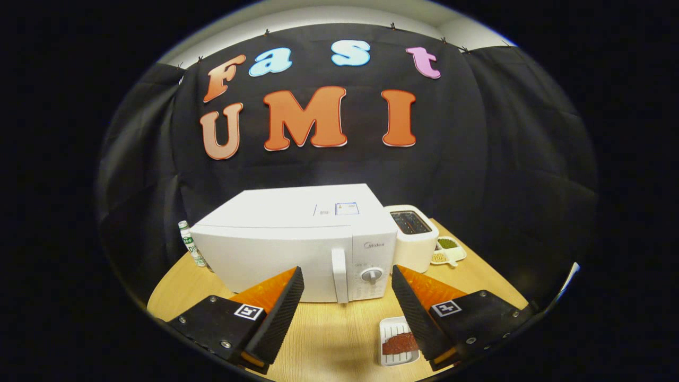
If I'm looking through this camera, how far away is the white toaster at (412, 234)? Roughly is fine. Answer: Roughly 37cm from the viewpoint.
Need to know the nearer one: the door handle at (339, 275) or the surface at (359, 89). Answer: It looks like the door handle at (339, 275) is nearer.
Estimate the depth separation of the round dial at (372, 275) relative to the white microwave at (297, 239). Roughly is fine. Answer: It's 4cm deeper.
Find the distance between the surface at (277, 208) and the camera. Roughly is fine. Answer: The depth is 34cm.
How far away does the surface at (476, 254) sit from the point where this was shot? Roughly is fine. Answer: About 45cm.
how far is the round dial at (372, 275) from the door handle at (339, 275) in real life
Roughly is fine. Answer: It comes to 6cm.
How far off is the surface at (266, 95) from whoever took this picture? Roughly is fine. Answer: About 56cm.
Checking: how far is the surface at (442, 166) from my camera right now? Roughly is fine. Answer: I'd say 70cm.
